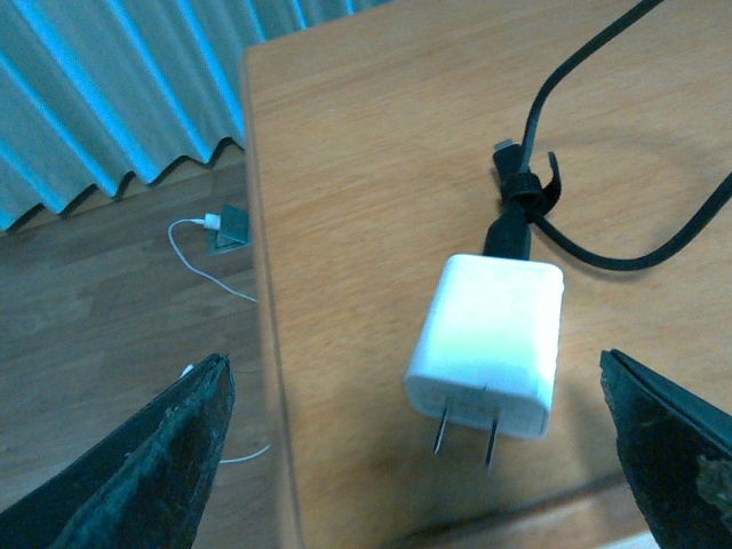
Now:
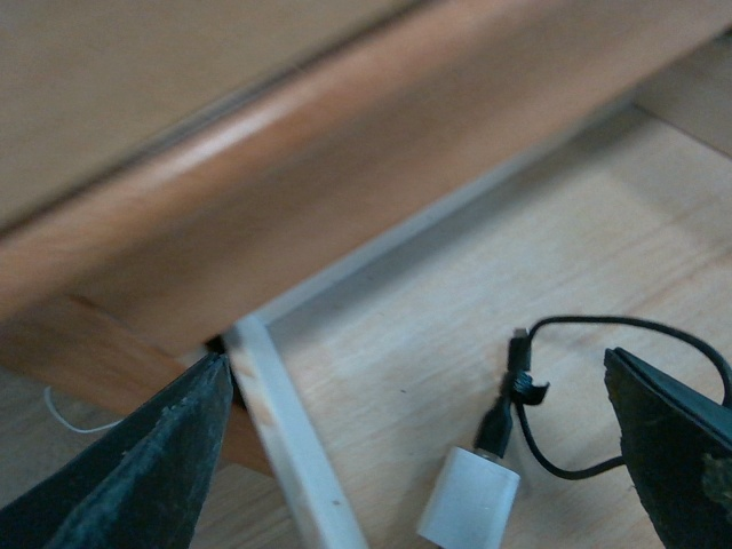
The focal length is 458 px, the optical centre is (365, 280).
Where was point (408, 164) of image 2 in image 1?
out of view
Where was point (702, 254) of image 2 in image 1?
out of view
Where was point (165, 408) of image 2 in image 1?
on the gripper
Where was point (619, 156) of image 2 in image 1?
out of view
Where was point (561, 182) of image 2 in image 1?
out of view
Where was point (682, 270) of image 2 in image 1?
out of view
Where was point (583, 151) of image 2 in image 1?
out of view
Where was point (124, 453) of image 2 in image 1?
on the gripper
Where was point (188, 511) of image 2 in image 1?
on the gripper
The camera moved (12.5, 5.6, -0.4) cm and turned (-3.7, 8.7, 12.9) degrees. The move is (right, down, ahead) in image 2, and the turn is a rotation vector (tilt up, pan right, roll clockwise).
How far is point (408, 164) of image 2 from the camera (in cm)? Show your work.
Match in image 1: out of view, so can't triangulate
Depth ≈ 19.1 cm
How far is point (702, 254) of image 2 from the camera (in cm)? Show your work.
Match in image 1: out of view, so can't triangulate
Depth ≈ 30.5 cm
